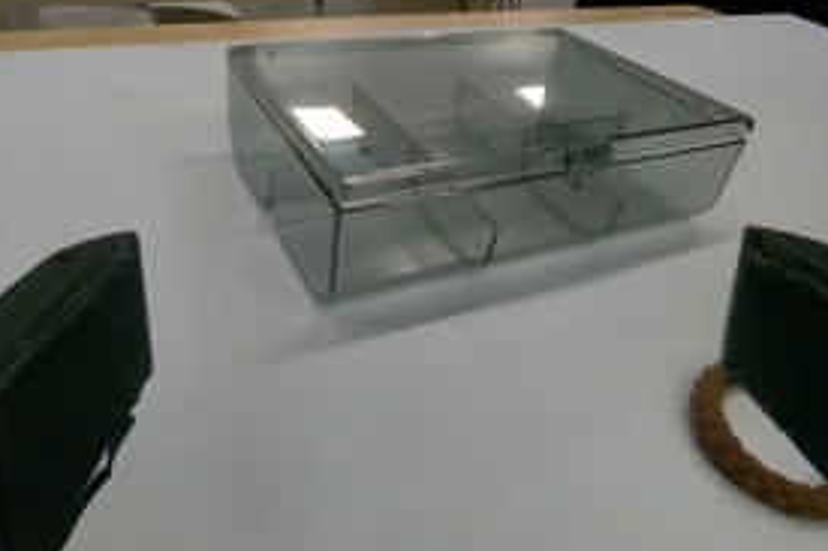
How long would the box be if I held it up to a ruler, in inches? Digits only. 7.9
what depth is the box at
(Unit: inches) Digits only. 8.0
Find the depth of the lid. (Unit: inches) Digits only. 13.4
